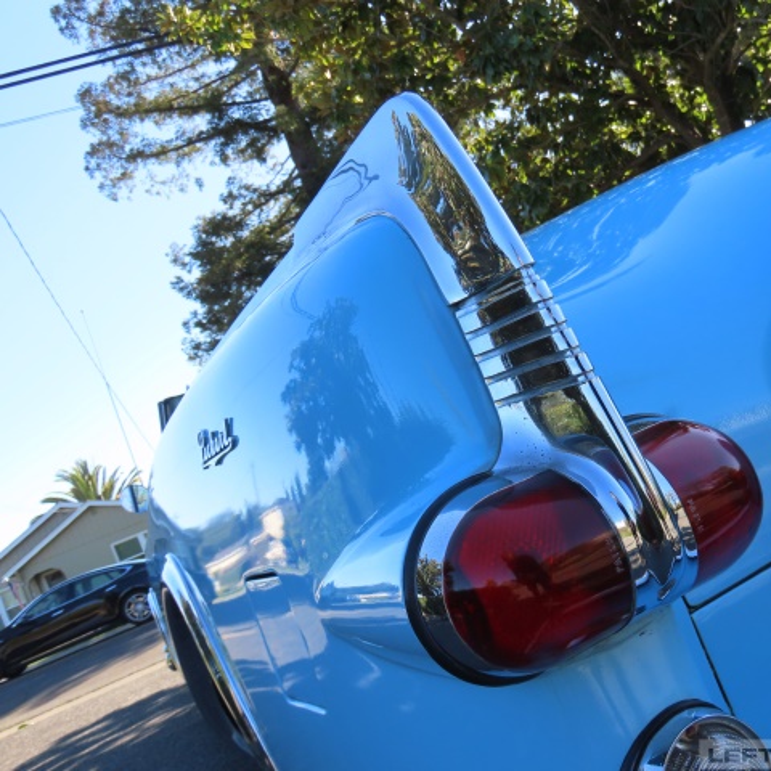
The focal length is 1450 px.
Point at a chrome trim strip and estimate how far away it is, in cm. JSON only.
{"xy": [500, 341], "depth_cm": 95.4}
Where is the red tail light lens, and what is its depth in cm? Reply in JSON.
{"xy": [535, 575], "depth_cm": 88.3}
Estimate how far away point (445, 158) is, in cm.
95.7
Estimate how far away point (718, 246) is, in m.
1.185
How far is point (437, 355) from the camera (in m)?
1.045
